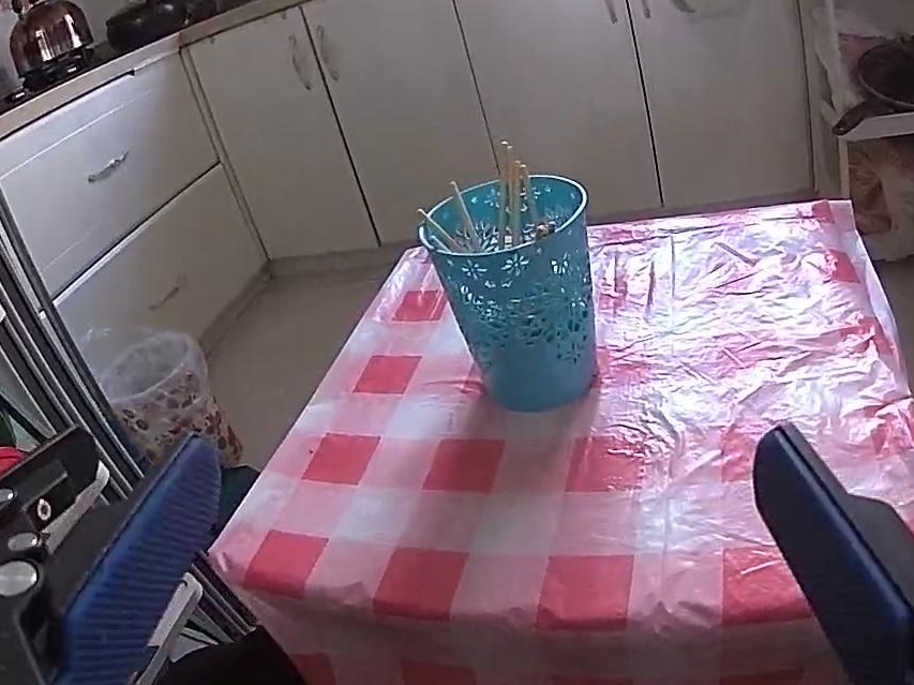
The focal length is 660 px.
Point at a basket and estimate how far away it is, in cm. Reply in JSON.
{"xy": [526, 302], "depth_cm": 46.8}
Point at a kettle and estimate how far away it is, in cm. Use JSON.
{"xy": [49, 31], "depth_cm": 135.1}
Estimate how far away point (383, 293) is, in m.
0.744
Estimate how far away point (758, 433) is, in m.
0.434
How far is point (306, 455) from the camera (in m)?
0.534
